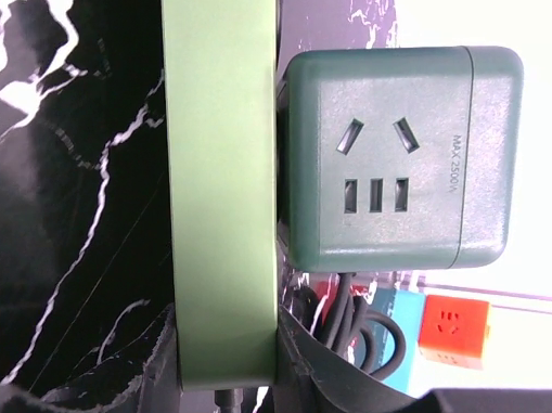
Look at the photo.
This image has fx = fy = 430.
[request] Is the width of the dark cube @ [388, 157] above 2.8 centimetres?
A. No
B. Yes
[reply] B
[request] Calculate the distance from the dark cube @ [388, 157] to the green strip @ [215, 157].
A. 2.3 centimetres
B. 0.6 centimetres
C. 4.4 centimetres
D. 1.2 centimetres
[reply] C
